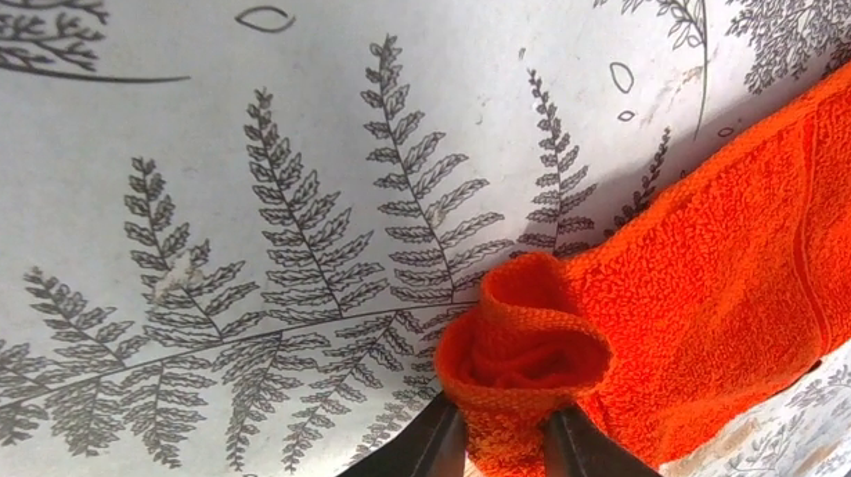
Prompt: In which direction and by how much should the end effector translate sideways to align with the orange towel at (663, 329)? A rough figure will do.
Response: 4cm to the right

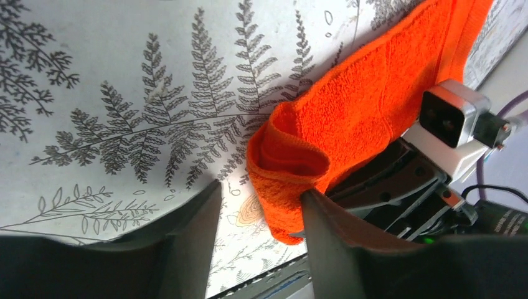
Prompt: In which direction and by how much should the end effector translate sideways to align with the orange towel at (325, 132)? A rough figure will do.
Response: 4cm to the right

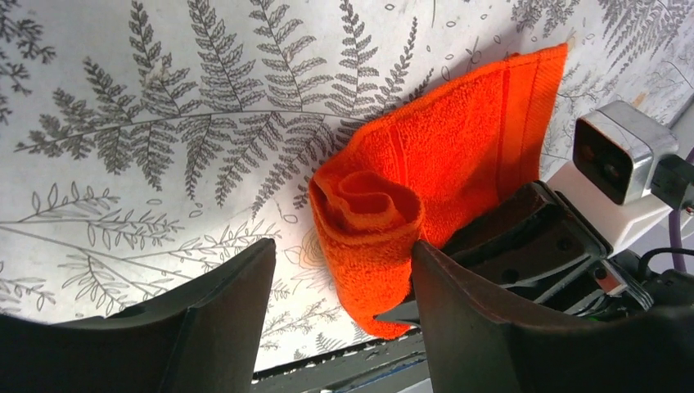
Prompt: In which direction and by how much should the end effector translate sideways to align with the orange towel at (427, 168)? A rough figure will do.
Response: 5cm to the right

